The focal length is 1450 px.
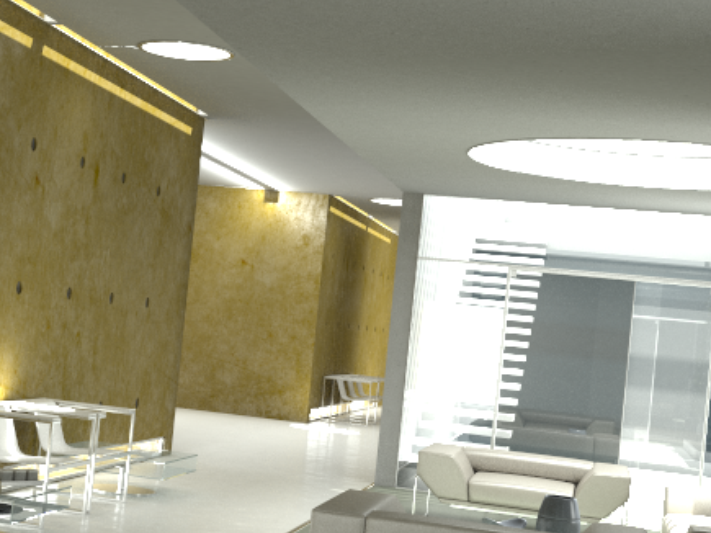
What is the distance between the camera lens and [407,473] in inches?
526

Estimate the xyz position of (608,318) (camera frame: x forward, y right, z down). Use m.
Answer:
(13.14, 2.20, 0.45)

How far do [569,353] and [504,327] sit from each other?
0.61 metres

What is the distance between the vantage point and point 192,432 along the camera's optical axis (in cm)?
1697

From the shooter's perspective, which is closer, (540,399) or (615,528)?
(615,528)

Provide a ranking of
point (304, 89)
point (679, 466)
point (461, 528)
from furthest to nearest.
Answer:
point (679, 466) → point (304, 89) → point (461, 528)

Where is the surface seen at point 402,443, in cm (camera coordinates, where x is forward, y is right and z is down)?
(1339, 42, 162)

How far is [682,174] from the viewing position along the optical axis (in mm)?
11292

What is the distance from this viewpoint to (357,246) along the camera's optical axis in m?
23.7

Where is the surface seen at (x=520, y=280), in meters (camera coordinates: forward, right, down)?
(13.27, 1.46, 0.13)

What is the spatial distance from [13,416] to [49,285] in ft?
5.83

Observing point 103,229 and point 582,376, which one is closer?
point 103,229

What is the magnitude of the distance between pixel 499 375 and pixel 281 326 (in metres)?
8.04

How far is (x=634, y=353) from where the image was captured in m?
13.1

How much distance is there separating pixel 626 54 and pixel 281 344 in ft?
48.2

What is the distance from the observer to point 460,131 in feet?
30.5

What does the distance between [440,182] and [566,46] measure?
595 cm

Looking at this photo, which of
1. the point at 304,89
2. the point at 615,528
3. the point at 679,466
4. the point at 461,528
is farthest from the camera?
the point at 679,466

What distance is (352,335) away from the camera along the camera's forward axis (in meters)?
24.1

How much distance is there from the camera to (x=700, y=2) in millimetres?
5488

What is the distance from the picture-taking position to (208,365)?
2106cm

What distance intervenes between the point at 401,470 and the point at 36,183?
195 inches
